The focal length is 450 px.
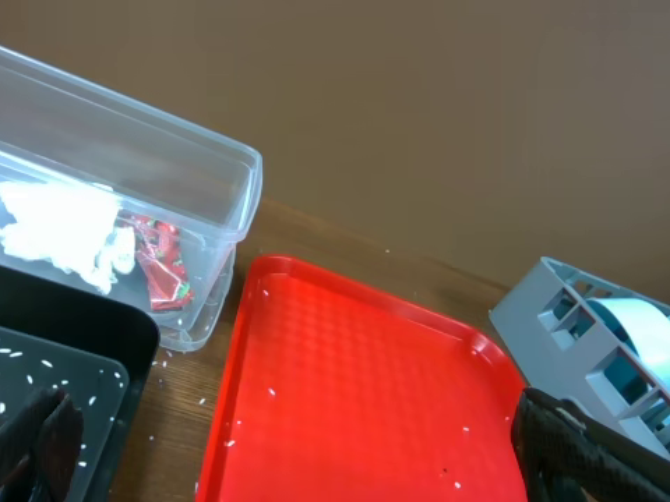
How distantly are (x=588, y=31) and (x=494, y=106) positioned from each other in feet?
0.417

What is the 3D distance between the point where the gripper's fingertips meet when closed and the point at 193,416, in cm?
21.8

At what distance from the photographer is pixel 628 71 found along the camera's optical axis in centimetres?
58.3

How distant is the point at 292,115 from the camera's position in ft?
1.858

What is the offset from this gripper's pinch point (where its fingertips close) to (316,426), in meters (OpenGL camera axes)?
(-0.005, -0.090, -0.225)

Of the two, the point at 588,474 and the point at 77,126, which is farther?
the point at 77,126

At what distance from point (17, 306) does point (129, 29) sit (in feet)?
1.237

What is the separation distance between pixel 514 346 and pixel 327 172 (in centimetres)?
31.7

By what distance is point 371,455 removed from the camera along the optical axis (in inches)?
12.66

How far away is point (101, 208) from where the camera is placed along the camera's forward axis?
0.843 ft

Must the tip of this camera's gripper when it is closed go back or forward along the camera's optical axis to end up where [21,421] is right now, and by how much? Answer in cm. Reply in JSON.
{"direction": "back", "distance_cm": 2.2}

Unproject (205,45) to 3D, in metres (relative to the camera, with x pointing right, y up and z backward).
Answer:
(-0.151, 0.241, -0.517)

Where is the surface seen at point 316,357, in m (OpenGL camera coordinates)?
(-0.017, -0.090, -0.382)

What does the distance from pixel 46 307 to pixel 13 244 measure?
3.13 inches

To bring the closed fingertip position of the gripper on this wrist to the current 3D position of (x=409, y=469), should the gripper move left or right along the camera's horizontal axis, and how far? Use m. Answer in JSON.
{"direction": "right", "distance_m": 0.062}

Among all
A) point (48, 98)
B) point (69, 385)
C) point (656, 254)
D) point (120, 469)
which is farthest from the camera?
point (656, 254)

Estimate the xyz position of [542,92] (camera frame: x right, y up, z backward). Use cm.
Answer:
(25.7, 19.8, -58.6)

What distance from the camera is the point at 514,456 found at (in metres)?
0.393

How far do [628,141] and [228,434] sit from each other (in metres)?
0.629

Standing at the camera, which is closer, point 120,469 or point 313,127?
point 120,469

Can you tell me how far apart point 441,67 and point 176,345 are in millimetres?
447

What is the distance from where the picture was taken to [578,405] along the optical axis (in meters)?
0.450

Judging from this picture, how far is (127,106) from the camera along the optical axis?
39.7 centimetres

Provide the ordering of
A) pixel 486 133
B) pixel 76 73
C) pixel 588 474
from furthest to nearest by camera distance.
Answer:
pixel 486 133
pixel 76 73
pixel 588 474

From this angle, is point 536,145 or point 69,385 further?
point 536,145

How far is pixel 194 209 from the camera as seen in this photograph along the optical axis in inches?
18.10

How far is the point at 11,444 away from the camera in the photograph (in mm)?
70
